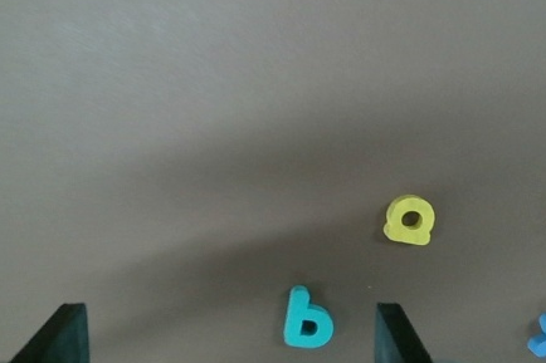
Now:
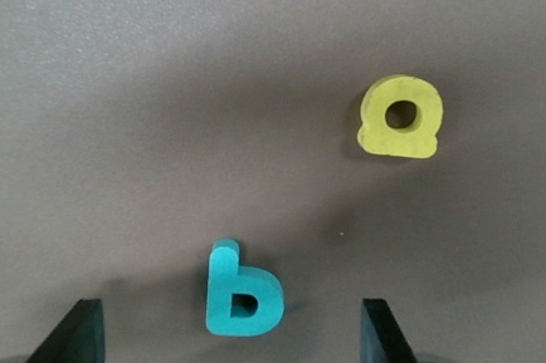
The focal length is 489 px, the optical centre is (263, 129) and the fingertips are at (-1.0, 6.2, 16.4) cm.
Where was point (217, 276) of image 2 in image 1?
[294, 308]
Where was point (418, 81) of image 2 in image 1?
[421, 200]
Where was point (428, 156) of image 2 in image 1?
[424, 244]
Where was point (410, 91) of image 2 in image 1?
[417, 206]
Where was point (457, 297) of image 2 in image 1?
[438, 333]
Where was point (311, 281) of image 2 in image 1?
[350, 316]
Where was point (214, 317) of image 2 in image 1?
[289, 334]
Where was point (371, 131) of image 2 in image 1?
[393, 227]
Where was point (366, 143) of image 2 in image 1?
[389, 234]
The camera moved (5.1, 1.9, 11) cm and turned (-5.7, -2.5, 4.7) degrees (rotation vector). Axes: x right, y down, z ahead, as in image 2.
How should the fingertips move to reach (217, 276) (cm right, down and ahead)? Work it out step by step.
Match in image 1: (294, 308)
Lens distortion: small
Corrected for the turn = (294, 308) rotated by (5.7, 2.5, -4.7) degrees = (326, 251)
Parallax in x = 326 − 217 = 109 px
Pixels from centre = 326 − 263 = 63 px
Depth = (focal length × move right − pixels from centre × move ahead) ÷ parallax = (489 × 5.1 − 63 × 11) ÷ 109 = (2493.9 − 693) ÷ 109 = 1800.9 ÷ 109 = 16.5 cm
Right of the camera = (x − centre x) × depth ÷ focal length = (217 − 263) × 16.5 ÷ 489 = -1.6 cm
Down from the camera = (y − centre y) × depth ÷ focal length = (276 − 129) × 16.5 ÷ 489 = 5.0 cm
Offset = (right, down, depth) − fingertips = (-1.6, 5.0, 16.5) − (-1.0, 6.2, 16.4) = (-0.6, -1.2, 0.1) cm
Would closing now pinch that exact spot? maybe
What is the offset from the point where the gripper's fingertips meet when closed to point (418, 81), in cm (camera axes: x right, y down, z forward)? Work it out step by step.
Match in image 1: (421, 200)
Lens distortion: small
Corrected for the turn = (421, 200) rotated by (5.7, 2.5, -4.7) degrees = (447, 138)
Parallax in y = 138 − 81 = 57 px
Pixels from centre = 138 − 129 = 9 px
Depth = (focal length × move down − pixels from centre × move ahead) ÷ parallax = (489 × 1.9 − 9 × 11) ÷ 57 = (929.1 − 99) ÷ 57 = 830.1 ÷ 57 = 14.6 cm
Right of the camera = (x − centre x) × depth ÷ focal length = (418 − 263) × 14.6 ÷ 489 = 4.6 cm
Down from the camera = (y − centre y) × depth ÷ focal length = (81 − 129) × 14.6 ÷ 489 = -1.4 cm
Offset = (right, down, depth) − fingertips = (4.6, -1.4, 14.6) − (-1.0, 6.2, 16.4) = (5.6, -7.6, -1.8) cm
Would closing now pinch that exact spot? no
